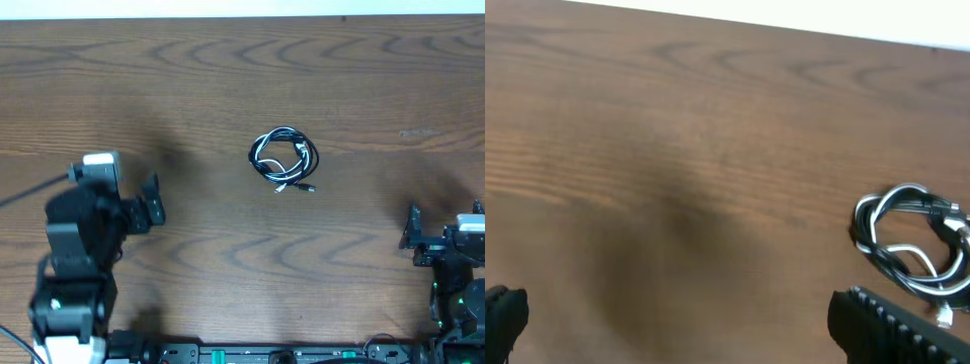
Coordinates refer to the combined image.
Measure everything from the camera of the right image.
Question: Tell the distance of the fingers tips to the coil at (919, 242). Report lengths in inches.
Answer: approximately 14.3 in

